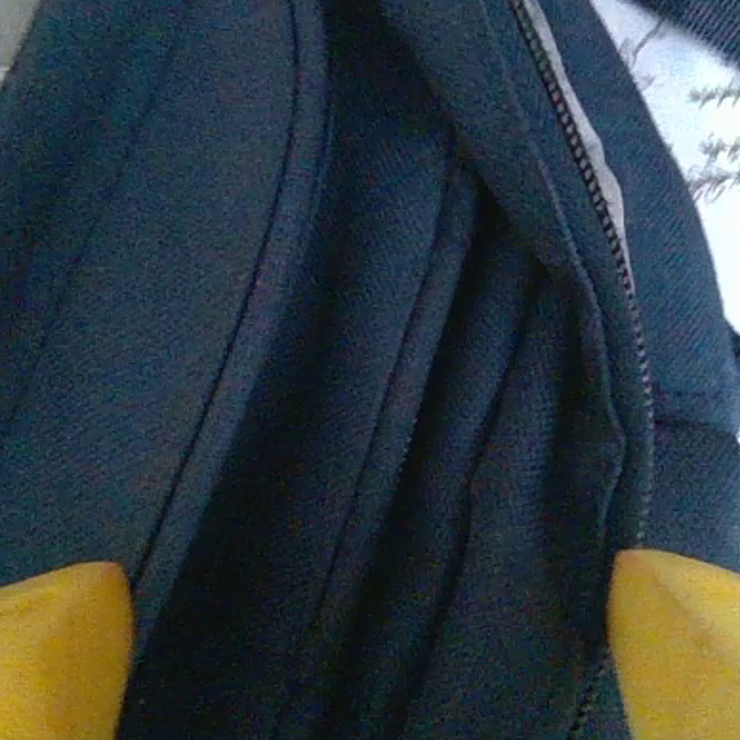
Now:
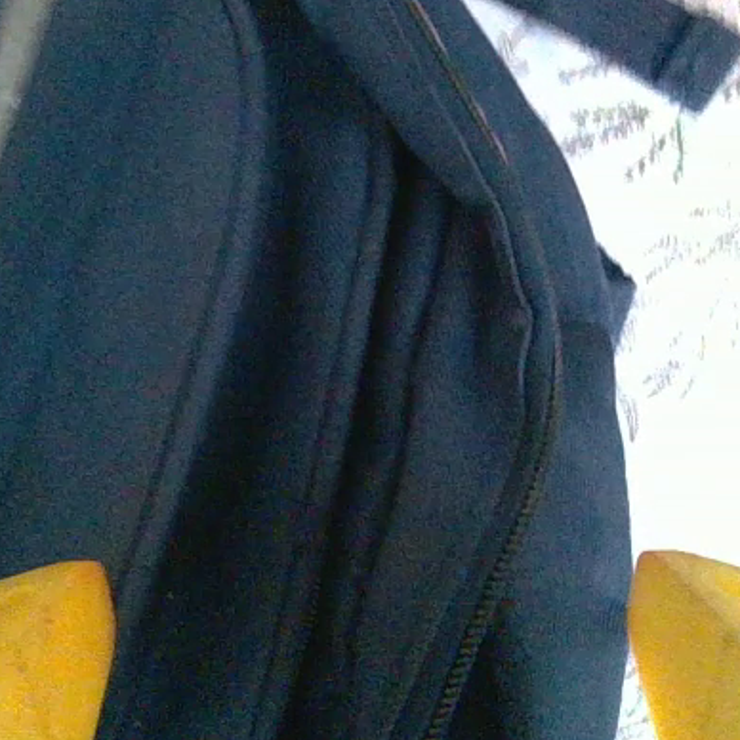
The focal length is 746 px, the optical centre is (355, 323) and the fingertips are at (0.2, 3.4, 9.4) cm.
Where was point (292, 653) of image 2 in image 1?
out of view
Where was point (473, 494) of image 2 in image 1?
[533, 664]
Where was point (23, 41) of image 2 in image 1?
out of view
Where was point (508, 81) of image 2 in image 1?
[628, 94]
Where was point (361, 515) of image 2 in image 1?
[387, 656]
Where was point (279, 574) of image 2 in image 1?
[265, 722]
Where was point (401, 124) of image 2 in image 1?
[481, 156]
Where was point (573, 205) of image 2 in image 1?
[697, 266]
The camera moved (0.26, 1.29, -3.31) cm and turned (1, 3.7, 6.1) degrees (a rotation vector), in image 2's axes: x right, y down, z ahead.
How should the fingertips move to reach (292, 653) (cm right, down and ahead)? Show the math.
Same point in image 1: out of view, so can't triangulate
Estimated depth ≈ 12.7 cm
Right of the camera = (x - centre x) × depth / focal length = (292 - 355) × 12.7 / 746 = -1.1 cm
Down from the camera = (y - centre y) × depth / focal length = (653 - 323) × 12.7 / 746 = 5.6 cm
From the fingertips = (right, down, depth) - fingertips = (-1.1, 5.6, 12.7) - (0.2, 3.4, 9.4) = (-1.3, 2.2, 3.3) cm
Would closing now pinch that exact spot? no
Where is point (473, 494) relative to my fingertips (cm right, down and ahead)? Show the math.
Same point in image 1: (533, 664)
Lens distortion: small
With the camera's turn undone = (533, 664) rotated by (-1, -3.7, -6.1) degrees = (520, 656)
Parallax in y = 656 - 494 = 162 px
Pixels from centre = 656 - 323 = 333 px
Depth = (focal length × move down - pixels from centre × move ahead) / parallax = (746 × 1.29 - 333 × (-3.31)) / 162 = (962.34 - (-1102.23)) / 162 = 2064.57 / 162 = 12.7 cm
Right of the camera = (x - centre x) × depth / focal length = (473 - 355) × 12.7 / 746 = 2.0 cm
Down from the camera = (y - centre y) × depth / focal length = (494 - 323) × 12.7 / 746 = 2.9 cm
From the fingertips = (right, down, depth) - fingertips = (2.0, 2.9, 12.7) - (0.2, 3.4, 9.4) = (1.8, -0.5, 3.3) cm
Would closing now pinch that exact spot? no
